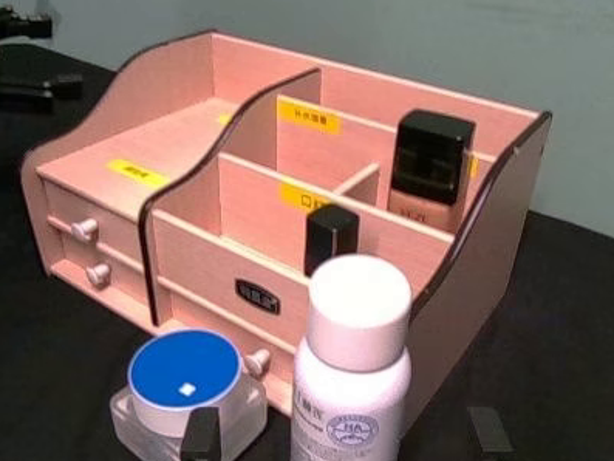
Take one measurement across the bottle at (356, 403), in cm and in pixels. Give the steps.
Physical size ≈ 4.0 cm
Opposite edges: (292, 401), (402, 406)
Size in pixels = √((402 - 292)² + (406 - 401)²) = 110 px
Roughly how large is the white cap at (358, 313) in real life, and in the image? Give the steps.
Physical size ≈ 4.0 cm
Opposite edges: (354, 370), (363, 256)
Size in pixels = √((363 - 354)² + (370 - 256)²) = 114 px
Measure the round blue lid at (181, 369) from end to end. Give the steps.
Physical size ≈ 5.3 cm
Opposite edges: (129, 369), (238, 369)
Size in pixels = 238 - 129 = 109 px
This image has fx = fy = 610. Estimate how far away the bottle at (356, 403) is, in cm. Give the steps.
Distance from the camera = focal length · physical size / size in pixels = 610 · 4.0 / 110 = 22.2 cm
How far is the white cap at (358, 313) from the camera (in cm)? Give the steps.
Distance from the camera = focal length · physical size / size in pixels = 610 · 4.0 / 114 = 21.4 cm
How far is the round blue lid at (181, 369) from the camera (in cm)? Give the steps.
Distance from the camera = focal length · physical size / size in pixels = 610 · 5.3 / 109 = 29.7 cm
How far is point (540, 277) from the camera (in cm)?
45.5
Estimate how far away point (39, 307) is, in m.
0.408
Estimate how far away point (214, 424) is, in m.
0.153
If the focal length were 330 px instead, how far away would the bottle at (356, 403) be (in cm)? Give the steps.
Distance from the camera = focal length · physical size / size in pixels = 330 · 4.0 / 110 = 12.0 cm
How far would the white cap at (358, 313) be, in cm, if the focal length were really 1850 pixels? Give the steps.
Distance from the camera = focal length · physical size / size in pixels = 1850 · 4.0 / 114 = 64.9 cm
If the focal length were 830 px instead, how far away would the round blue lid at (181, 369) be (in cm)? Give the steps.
Distance from the camera = focal length · physical size / size in pixels = 830 · 5.3 / 109 = 40.4 cm
